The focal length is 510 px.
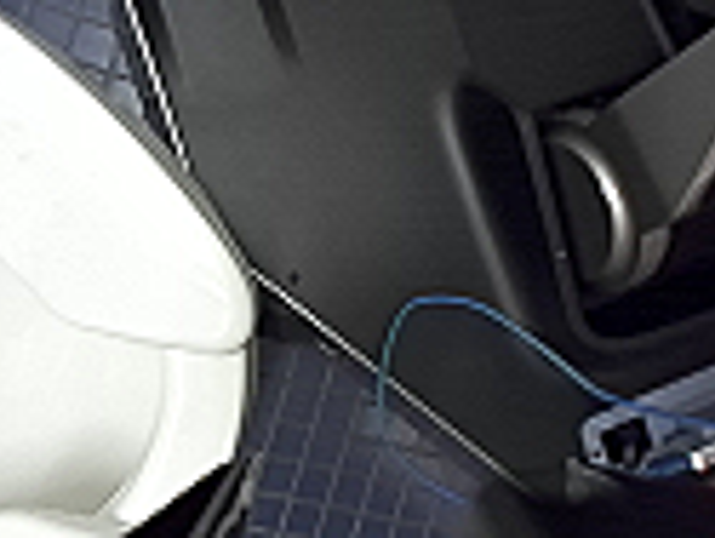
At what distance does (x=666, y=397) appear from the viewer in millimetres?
406

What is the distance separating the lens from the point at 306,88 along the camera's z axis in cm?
36.7

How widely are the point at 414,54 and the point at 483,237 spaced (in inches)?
5.66

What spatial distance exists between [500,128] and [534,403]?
0.20m

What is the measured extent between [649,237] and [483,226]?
10.4cm

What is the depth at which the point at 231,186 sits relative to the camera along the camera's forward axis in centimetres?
35.1

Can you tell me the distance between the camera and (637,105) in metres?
0.31

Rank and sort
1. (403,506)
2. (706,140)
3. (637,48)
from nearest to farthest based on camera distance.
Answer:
(706,140) < (637,48) < (403,506)

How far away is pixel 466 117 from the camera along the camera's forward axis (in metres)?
0.38

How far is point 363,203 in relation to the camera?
37.0 cm

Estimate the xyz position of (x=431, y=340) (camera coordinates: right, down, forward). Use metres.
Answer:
(0.053, 0.052, 0.373)

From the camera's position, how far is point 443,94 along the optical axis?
384mm

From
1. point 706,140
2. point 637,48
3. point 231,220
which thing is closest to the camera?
point 706,140

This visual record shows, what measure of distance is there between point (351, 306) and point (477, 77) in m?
0.19

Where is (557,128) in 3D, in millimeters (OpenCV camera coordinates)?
(131, -92, 347)

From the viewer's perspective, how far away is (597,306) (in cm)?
39.8

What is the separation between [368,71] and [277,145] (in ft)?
0.29

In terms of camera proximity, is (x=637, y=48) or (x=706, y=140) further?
(x=637, y=48)

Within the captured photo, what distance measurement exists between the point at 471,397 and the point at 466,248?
0.11 m

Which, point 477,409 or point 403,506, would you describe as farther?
point 403,506

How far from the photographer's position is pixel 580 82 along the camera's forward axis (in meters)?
0.44

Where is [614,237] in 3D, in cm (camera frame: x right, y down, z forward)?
(15.9, -1.9, 32.9)
